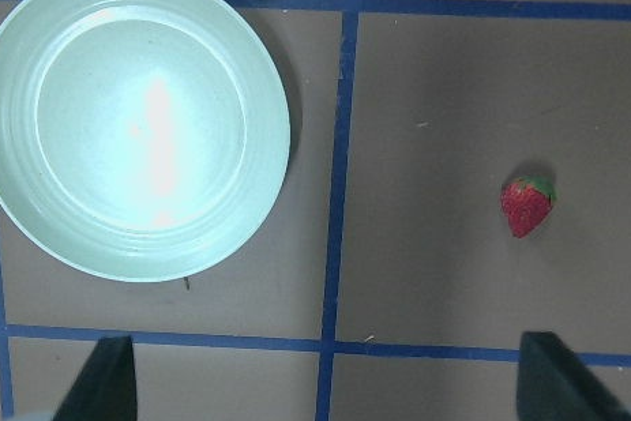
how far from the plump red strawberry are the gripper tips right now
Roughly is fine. 11in
